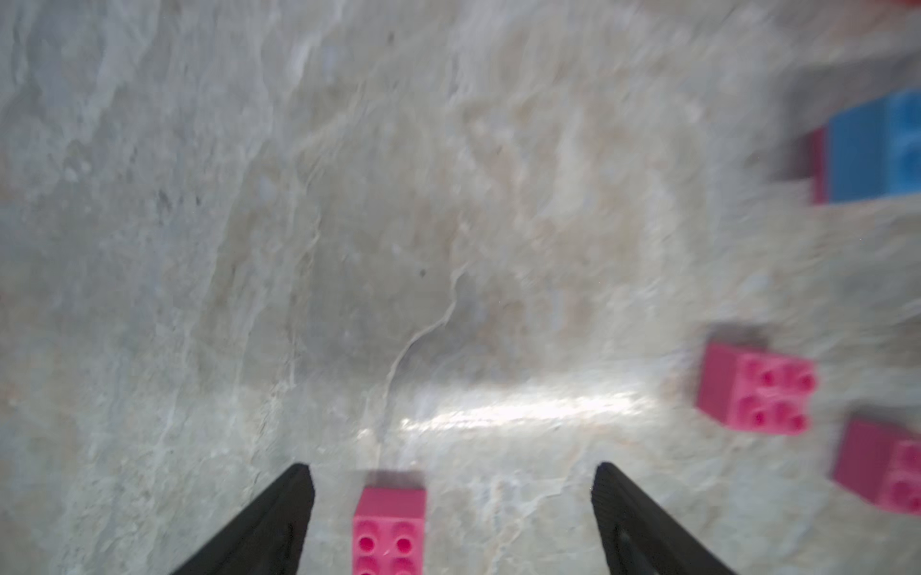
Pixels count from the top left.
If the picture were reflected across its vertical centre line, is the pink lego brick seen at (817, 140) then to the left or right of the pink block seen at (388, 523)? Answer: left
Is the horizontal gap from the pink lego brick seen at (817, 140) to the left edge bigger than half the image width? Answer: yes
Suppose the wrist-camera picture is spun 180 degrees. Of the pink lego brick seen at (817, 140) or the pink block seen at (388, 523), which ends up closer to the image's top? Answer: the pink block
